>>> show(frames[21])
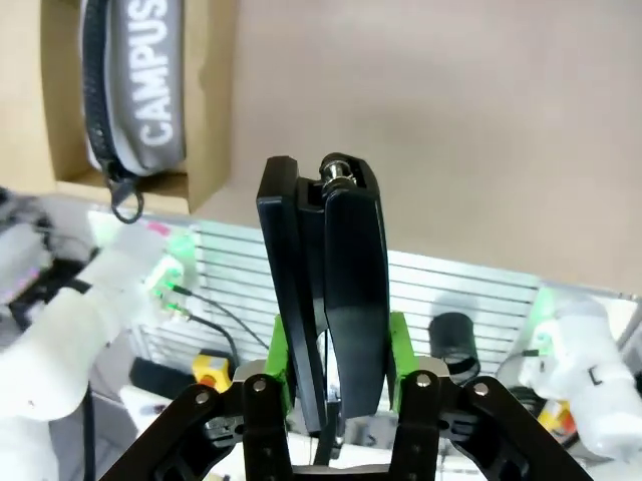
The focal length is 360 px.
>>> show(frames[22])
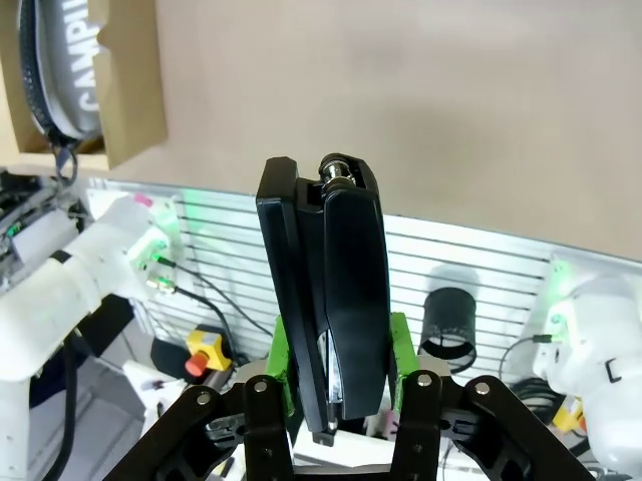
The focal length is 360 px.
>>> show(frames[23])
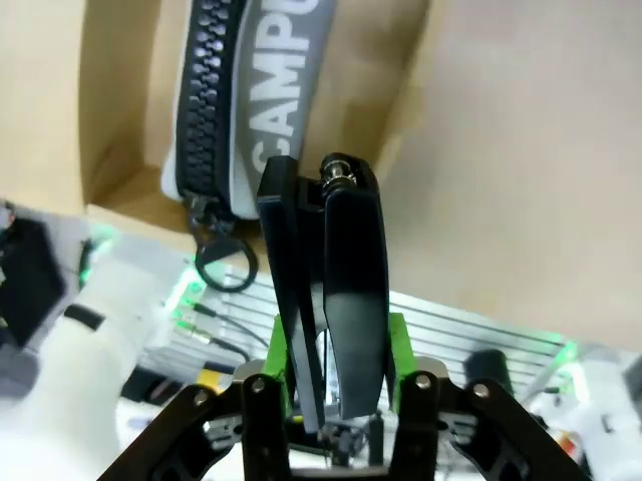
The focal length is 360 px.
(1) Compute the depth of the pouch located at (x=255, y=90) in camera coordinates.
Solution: ~201 mm
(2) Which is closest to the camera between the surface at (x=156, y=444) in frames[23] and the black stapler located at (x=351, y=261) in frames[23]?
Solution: the surface at (x=156, y=444) in frames[23]
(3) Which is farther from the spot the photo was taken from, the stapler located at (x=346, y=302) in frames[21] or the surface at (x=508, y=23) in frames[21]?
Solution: the surface at (x=508, y=23) in frames[21]
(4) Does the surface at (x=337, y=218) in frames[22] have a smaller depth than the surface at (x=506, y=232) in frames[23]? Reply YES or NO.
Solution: YES
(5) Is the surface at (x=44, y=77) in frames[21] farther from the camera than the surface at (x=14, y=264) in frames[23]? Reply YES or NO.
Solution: NO
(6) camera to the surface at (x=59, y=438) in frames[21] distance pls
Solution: ~2649 mm
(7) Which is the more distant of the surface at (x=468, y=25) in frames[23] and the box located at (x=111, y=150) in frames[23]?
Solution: the box located at (x=111, y=150) in frames[23]
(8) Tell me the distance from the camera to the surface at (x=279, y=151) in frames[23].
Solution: ~238 mm
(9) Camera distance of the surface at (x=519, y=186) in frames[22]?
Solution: ~267 mm
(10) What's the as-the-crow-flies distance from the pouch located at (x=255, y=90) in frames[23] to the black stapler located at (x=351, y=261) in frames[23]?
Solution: ~147 mm
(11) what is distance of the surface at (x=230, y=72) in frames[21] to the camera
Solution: ~309 mm
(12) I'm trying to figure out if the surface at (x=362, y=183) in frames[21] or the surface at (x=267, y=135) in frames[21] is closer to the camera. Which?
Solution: the surface at (x=362, y=183) in frames[21]
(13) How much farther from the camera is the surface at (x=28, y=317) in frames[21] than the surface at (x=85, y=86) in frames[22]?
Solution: 1160 mm
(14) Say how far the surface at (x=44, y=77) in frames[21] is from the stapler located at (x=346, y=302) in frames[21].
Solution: ~376 mm
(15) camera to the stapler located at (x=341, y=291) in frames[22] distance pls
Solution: ~107 mm
